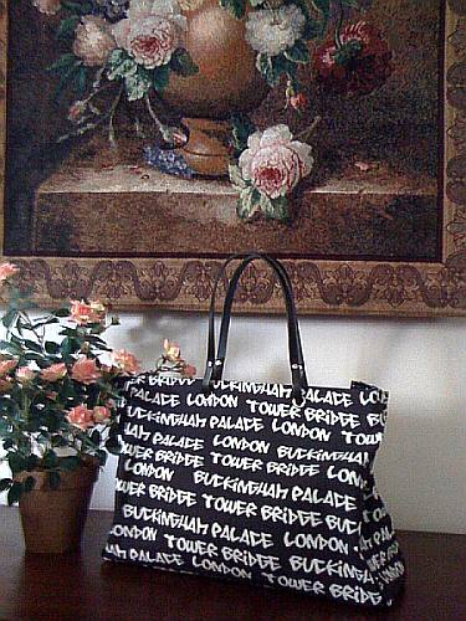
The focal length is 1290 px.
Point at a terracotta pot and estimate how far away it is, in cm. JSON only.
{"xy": [57, 509], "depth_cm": 170.5}
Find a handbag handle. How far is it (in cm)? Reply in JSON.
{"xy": [225, 324], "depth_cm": 171.4}
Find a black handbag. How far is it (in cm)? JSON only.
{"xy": [255, 477], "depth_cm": 158.6}
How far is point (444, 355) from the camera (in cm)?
186.8
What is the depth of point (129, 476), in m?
1.658
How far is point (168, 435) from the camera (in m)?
1.654
